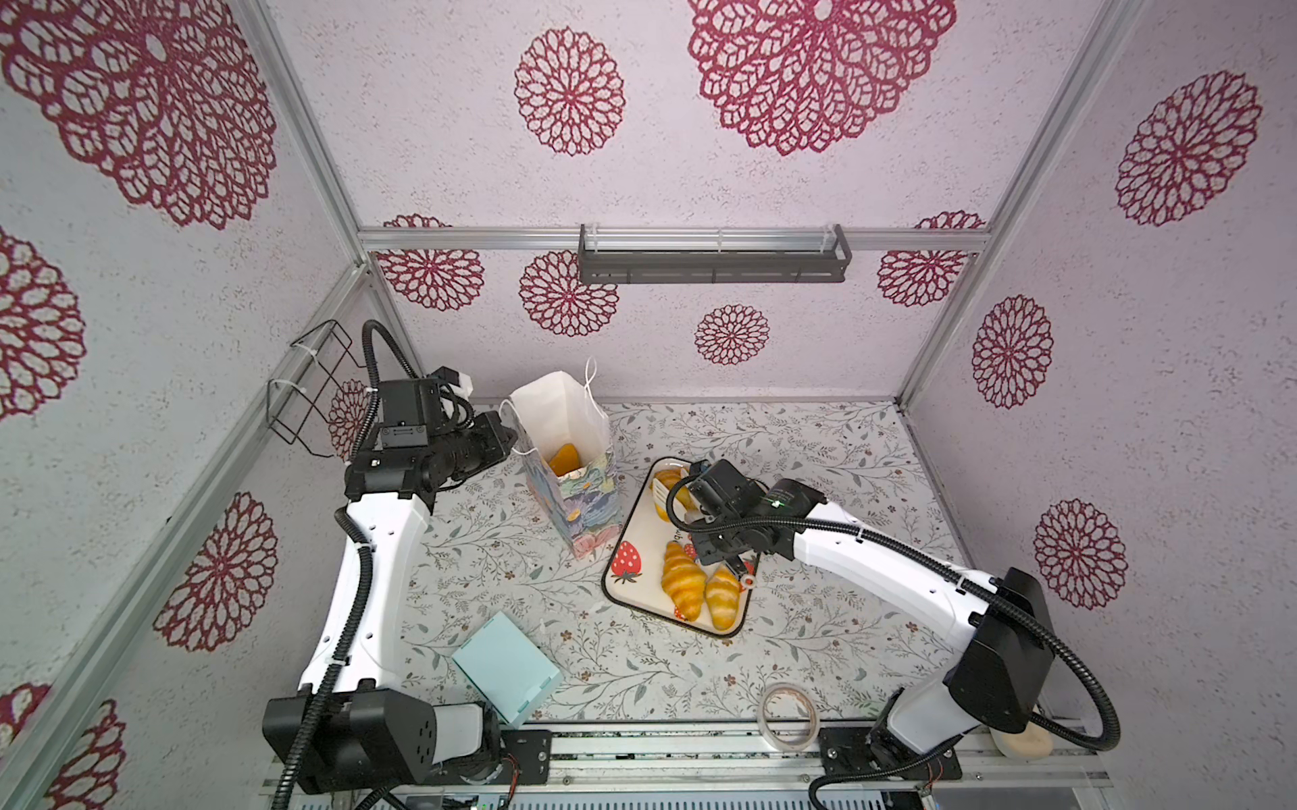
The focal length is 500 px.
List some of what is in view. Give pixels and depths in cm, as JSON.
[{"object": "floral paper bag", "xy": [559, 422], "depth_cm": 101.7}, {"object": "bread inside bag", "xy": [567, 457], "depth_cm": 104.2}]
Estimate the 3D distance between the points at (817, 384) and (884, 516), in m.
0.386
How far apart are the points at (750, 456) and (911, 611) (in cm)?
66.6
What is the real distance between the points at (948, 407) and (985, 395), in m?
0.122
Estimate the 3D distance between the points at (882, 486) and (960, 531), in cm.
18.2
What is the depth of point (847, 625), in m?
0.894
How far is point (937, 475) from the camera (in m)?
1.162
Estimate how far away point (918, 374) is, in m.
1.202
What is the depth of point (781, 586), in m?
0.939
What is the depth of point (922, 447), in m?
1.219
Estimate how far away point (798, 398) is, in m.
1.267
